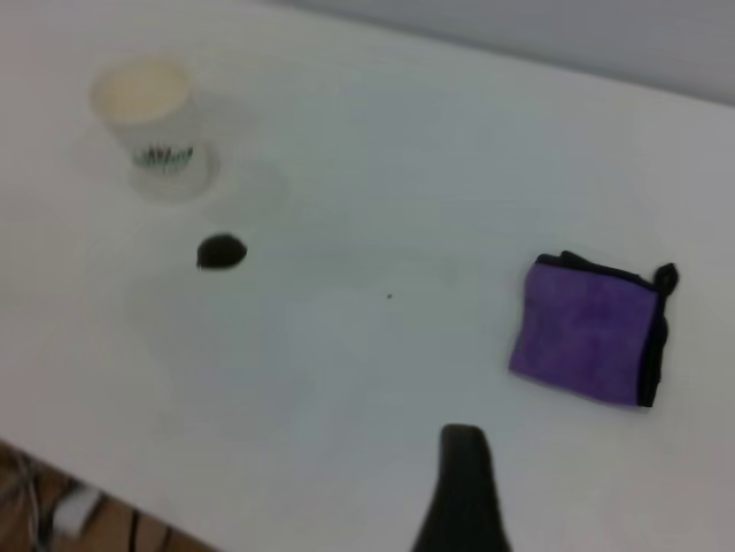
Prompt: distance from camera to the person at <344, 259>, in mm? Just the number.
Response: Not in this picture.

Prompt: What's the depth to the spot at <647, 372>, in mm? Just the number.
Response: 536

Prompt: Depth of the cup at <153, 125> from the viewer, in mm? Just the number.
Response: 592

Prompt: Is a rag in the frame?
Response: Yes.

